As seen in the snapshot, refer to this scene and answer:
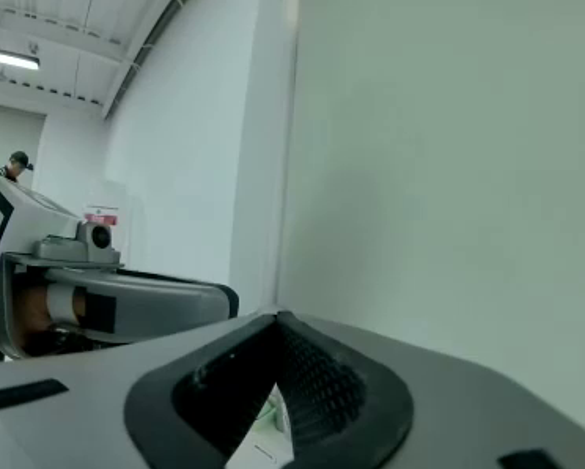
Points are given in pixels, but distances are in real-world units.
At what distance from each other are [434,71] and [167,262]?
1008mm

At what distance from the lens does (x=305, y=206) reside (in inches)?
24.83

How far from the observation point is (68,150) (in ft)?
7.927

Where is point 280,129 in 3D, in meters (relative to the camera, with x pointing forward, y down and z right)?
(0.661, -0.310, -0.034)

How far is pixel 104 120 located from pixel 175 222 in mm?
3504

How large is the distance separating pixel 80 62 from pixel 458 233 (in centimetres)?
349.7

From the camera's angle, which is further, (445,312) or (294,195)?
(294,195)

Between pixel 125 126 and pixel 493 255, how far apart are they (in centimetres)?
263.3

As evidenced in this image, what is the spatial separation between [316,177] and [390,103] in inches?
10.17

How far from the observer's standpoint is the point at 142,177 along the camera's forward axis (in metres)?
1.164

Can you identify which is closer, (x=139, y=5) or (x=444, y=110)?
(x=444, y=110)

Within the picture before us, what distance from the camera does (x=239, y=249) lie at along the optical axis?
0.597 metres

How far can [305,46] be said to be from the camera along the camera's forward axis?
0.632 m

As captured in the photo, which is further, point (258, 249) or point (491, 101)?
point (258, 249)

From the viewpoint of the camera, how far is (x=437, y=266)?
0.425 meters

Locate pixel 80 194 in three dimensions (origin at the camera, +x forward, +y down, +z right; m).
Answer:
(2.609, -0.465, -2.971)

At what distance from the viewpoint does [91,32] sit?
50.66 inches

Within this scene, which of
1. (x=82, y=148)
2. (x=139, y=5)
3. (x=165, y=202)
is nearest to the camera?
(x=165, y=202)

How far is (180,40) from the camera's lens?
39.97 inches

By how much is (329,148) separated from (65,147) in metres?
3.866

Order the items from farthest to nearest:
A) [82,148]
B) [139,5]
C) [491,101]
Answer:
[82,148] → [139,5] → [491,101]

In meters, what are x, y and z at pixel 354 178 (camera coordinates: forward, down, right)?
(0.539, -0.128, 0.147)

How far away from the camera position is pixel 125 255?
120.0cm
